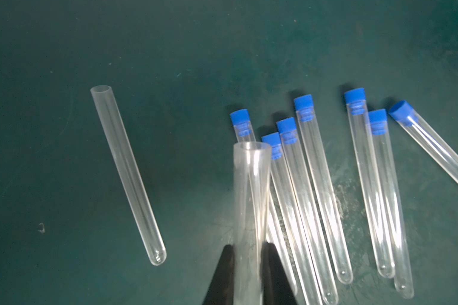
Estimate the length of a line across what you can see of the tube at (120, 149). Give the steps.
Physical size ~ 15.2 cm
Edge pixels: (99, 85), (159, 264)
Size in pixels = sqrt((159 - 99)**2 + (264 - 85)**2) = 189 px
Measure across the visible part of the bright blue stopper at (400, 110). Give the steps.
Physical size ~ 2.1 cm
Edge pixels: (394, 104), (412, 122)
Size in pixels = sqrt((412 - 394)**2 + (122 - 104)**2) = 25 px
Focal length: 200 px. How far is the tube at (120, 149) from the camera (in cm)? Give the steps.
Depth = focal length * physical size / size in pixels = 200 * 15.2 / 189 = 16.1 cm
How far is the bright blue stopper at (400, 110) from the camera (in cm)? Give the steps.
Depth = focal length * physical size / size in pixels = 200 * 2.1 / 25 = 16.8 cm
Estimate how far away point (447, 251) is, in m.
0.182
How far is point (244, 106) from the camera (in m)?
0.175
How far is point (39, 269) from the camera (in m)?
0.170
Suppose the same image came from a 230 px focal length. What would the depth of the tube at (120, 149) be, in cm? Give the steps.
Depth = focal length * physical size / size in pixels = 230 * 15.2 / 189 = 18.5 cm
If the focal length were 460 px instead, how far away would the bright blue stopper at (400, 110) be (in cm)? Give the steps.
Depth = focal length * physical size / size in pixels = 460 * 2.1 / 25 = 38.6 cm
